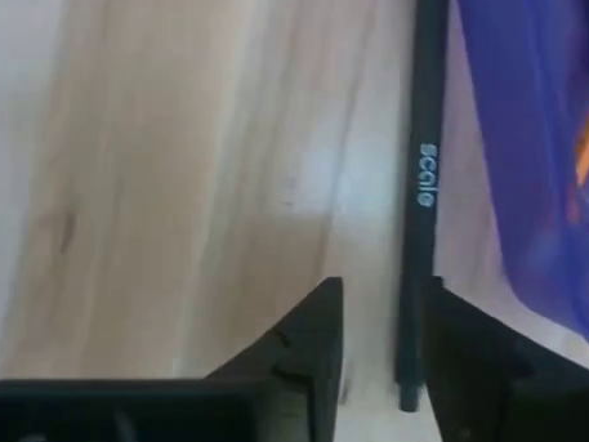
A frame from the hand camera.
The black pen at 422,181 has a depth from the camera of 4.7 in.
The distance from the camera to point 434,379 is 3.3 in.
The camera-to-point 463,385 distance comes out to 2.8 in.
